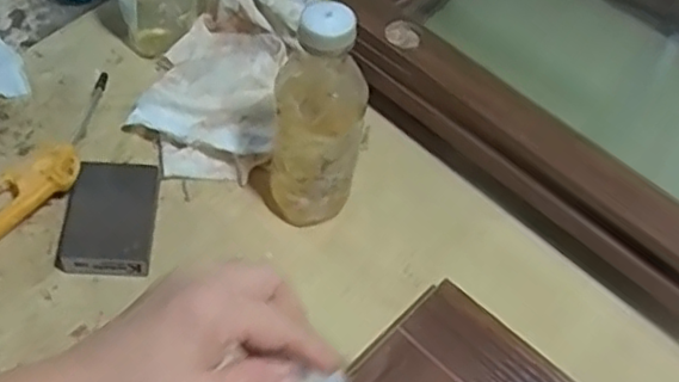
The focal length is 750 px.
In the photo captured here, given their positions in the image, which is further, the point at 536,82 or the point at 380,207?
the point at 536,82

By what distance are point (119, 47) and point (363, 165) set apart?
29.4 centimetres

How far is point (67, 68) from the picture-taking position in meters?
0.742

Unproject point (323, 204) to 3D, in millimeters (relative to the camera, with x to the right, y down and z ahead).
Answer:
(-14, 11, 631)

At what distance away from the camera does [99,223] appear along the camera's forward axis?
61.3 cm

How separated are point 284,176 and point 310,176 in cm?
2.4

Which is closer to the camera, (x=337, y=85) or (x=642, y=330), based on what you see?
(x=337, y=85)

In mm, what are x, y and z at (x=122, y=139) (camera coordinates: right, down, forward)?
(-206, -49, 690)

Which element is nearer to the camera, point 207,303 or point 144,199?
point 207,303

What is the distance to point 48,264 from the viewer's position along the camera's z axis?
60.1cm

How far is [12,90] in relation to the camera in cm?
70.8

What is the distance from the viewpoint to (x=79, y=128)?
0.679 meters

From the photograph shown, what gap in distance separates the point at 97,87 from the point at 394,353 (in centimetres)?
44.2

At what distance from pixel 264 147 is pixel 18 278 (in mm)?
235

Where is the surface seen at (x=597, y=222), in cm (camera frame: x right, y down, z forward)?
(21.1, 2.5, 64.8)

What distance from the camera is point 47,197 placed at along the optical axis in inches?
24.37

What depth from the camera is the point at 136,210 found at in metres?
0.623

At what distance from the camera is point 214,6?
75.4 centimetres

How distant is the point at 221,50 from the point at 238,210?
0.595 feet

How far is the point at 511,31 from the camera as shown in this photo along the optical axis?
2.858ft

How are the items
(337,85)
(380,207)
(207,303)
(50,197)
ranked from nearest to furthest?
(207,303) → (337,85) → (50,197) → (380,207)

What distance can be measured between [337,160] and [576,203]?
0.697ft

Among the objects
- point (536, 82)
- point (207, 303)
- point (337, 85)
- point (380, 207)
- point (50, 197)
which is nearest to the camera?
point (207, 303)
